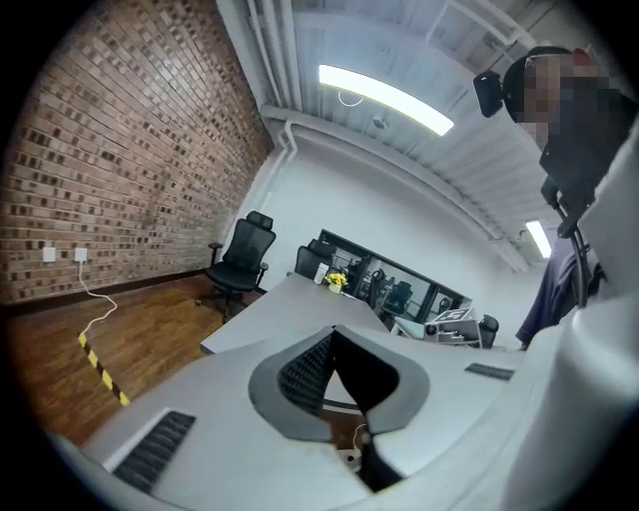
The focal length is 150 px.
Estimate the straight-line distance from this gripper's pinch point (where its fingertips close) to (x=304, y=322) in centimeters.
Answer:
56.5

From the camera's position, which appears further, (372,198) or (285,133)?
(372,198)

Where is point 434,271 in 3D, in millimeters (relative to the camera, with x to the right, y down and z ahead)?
(1835, 407, 2352)

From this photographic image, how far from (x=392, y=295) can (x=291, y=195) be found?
244.3cm

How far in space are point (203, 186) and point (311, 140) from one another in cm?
141.3

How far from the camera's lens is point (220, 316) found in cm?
123.0

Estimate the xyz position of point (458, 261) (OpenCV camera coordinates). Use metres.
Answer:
(2.468, 0.250, 2.398)

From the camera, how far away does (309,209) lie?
217.0 cm

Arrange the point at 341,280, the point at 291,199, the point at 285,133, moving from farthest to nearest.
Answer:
the point at 291,199, the point at 285,133, the point at 341,280

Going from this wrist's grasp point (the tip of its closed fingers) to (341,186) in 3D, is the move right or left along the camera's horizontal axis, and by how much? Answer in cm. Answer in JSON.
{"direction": "right", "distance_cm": 15.5}

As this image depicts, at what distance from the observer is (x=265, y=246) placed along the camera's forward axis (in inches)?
66.86

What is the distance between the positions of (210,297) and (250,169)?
1803 mm

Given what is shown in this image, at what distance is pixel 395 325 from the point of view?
4.210ft

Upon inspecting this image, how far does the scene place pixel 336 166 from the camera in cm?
221.7

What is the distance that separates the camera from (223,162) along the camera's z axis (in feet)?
4.423

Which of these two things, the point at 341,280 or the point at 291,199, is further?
the point at 291,199

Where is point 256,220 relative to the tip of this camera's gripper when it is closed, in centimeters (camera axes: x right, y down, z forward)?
(-90.8, -40.4, 155.8)

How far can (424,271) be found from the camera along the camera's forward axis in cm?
233.4

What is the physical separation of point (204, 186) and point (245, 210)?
32.69 inches

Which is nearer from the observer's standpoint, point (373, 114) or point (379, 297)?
point (373, 114)

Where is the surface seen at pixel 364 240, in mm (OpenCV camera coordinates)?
(510, -140, 2249)

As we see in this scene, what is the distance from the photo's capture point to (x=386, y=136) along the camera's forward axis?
1766 mm

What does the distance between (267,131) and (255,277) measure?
2.049m

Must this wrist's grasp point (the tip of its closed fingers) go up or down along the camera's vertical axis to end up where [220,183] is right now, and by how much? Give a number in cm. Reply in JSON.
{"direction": "up", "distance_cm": 84.4}

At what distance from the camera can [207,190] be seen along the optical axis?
4.342 feet

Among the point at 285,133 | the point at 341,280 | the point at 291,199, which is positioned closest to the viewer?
the point at 341,280

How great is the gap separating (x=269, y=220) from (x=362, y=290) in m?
1.811
